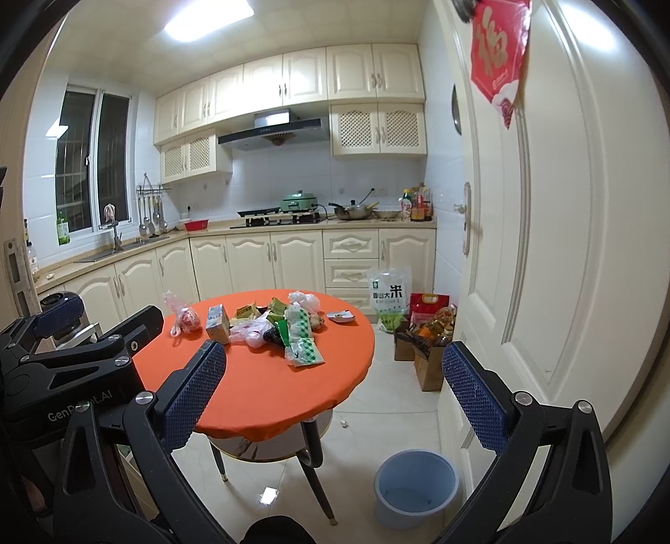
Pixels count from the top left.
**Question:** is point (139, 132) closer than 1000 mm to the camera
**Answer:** No.

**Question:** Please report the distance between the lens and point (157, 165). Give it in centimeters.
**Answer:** Around 209.1 cm.

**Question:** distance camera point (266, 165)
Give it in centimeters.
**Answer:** Around 229.5 cm.

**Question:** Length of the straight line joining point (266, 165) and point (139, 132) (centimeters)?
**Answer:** Around 143.9 cm.

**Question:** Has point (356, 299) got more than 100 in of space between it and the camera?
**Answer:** No.

